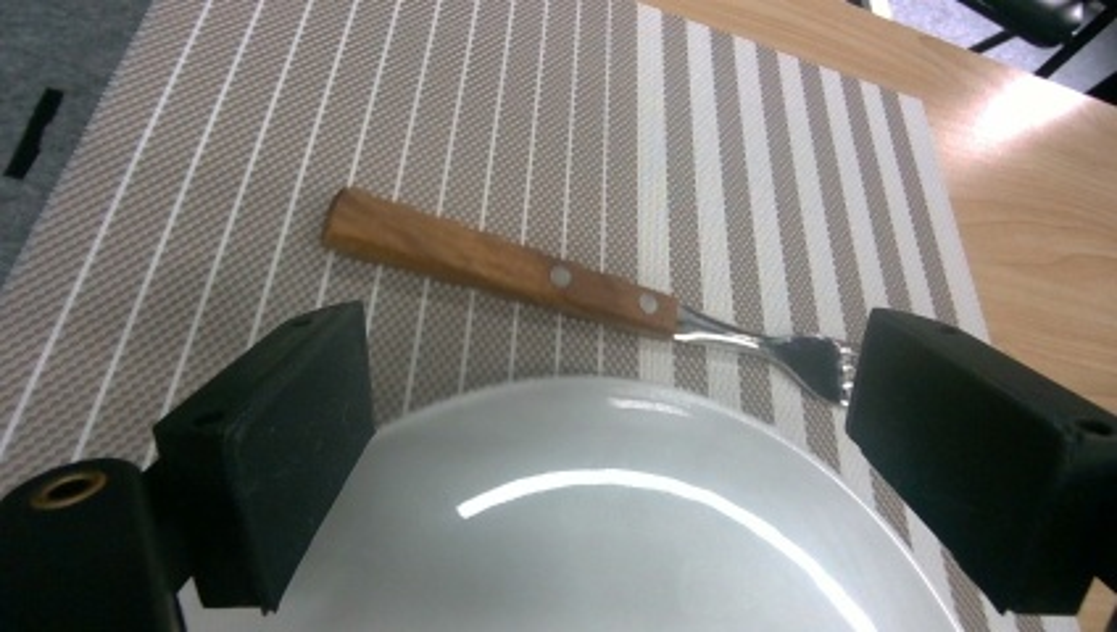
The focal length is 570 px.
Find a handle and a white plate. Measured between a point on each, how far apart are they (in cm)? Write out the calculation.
Handle: pixel (383, 230), depth ≈ 14.3 cm
White plate: pixel (583, 504), depth ≈ 13.8 cm
Difference in the image plane ≈ 8.3 cm
Depth difference = 14.3 − 13.8 = 0.5 cm
Distance = √(difference in the image plane² + depth difference²) = √(8.3² + 0.5²) = 8.3 cm
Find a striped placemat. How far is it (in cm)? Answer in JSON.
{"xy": [683, 159], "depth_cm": 20.6}
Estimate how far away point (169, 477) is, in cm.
6.2
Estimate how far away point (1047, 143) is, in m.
0.298
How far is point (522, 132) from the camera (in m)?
0.188
